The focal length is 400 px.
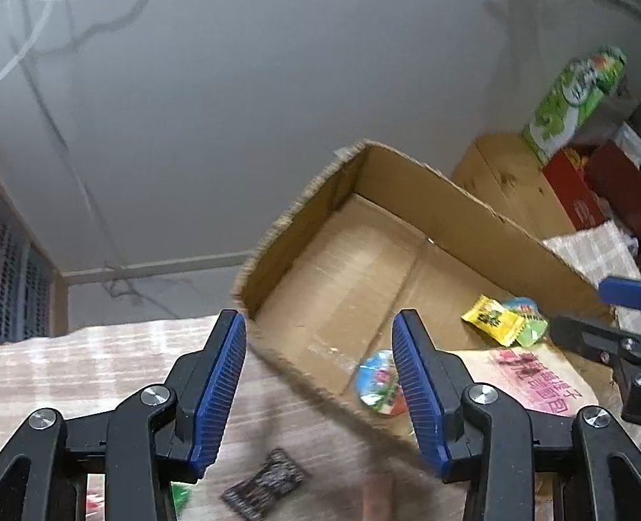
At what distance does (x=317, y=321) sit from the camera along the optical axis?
10.40 inches

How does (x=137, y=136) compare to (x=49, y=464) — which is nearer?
(x=49, y=464)

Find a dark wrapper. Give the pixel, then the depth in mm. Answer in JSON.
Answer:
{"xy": [265, 484], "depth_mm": 205}

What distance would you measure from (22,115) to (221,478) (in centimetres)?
55.6

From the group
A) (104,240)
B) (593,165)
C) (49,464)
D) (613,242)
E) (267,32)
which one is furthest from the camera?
(104,240)

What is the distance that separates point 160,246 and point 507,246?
0.755 m

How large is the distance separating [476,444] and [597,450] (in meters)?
0.026

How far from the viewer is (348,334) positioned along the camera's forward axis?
263 mm

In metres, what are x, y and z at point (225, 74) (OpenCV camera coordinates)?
(-0.135, -0.260, 0.502)

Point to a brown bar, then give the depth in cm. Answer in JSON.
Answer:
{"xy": [376, 506], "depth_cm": 21.5}

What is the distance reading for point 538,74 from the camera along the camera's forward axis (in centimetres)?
65.3

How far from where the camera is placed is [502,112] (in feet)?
2.428

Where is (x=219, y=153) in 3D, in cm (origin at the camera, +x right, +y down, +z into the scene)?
(-17.4, -18.0, 64.1)

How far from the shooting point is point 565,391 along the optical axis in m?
0.206

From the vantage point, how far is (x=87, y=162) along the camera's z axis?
56.1 centimetres

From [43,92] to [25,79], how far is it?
37mm

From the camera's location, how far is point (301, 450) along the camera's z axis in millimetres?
228

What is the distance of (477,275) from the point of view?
1.016 feet

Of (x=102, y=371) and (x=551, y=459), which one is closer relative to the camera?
(x=551, y=459)
